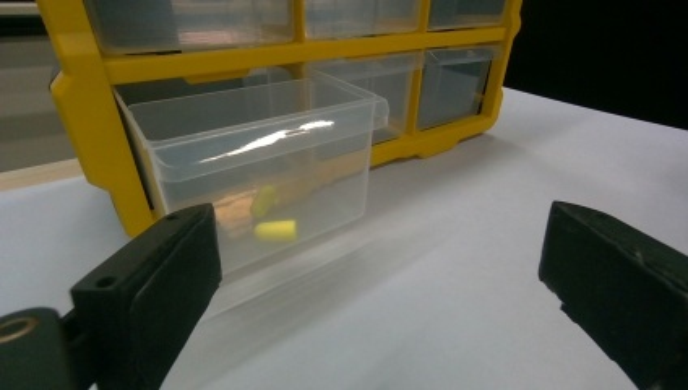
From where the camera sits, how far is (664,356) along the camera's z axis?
0.062 metres

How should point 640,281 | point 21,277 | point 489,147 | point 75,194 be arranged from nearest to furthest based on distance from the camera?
point 640,281 → point 21,277 → point 75,194 → point 489,147

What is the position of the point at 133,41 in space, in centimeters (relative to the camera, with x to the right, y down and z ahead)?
(-11.3, -8.2, 18.7)

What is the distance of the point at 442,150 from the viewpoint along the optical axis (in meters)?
0.373

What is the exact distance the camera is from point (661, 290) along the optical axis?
0.062 metres

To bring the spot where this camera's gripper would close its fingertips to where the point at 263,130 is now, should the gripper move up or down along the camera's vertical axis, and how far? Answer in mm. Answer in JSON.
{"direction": "up", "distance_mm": 35}

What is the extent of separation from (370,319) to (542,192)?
0.215 m

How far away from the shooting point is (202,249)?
0.082m

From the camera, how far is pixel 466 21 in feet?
1.090

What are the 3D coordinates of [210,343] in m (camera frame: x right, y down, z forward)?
(-0.068, 0.075, 0.177)

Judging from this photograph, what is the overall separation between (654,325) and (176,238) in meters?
0.093

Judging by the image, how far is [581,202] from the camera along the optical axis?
30.2cm

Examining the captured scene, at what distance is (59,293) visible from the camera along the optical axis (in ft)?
0.656

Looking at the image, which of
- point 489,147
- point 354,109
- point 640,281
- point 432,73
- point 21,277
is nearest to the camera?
point 640,281

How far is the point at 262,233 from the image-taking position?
0.614 ft

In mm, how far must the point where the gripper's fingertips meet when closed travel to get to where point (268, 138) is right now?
68

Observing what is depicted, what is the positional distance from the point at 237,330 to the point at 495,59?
0.358 m

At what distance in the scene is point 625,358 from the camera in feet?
0.229

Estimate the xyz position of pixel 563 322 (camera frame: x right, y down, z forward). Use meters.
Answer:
(0.123, 0.071, 0.195)

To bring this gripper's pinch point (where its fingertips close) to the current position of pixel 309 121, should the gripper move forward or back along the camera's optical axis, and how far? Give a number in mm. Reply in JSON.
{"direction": "forward", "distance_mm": 51}

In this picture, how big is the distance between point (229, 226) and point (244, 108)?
0.097 meters

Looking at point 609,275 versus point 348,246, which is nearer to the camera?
point 609,275

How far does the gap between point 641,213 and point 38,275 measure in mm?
440

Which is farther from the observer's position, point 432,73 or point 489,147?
point 489,147

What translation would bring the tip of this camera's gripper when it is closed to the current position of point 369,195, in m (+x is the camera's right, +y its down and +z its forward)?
(0.011, -0.007, 0.185)

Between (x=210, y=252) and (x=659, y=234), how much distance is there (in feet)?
1.075

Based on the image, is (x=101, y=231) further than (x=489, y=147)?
No
